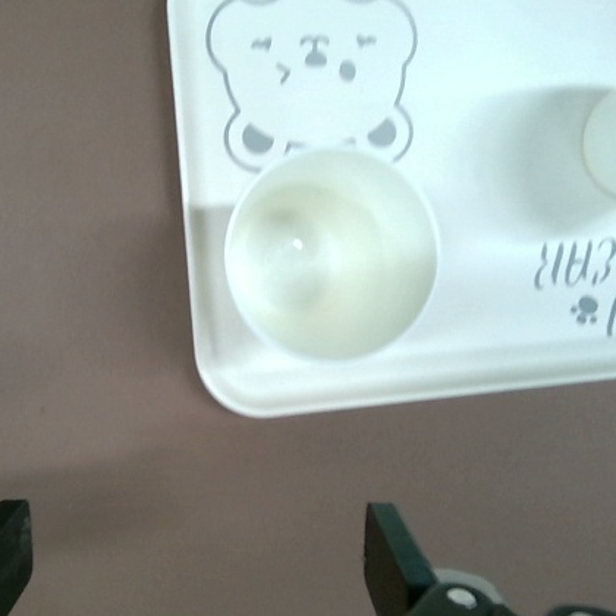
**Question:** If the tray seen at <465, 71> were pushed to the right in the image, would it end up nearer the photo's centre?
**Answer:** no

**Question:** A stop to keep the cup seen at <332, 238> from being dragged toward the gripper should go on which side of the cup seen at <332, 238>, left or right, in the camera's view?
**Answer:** left

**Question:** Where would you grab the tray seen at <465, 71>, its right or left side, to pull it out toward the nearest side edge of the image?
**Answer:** right

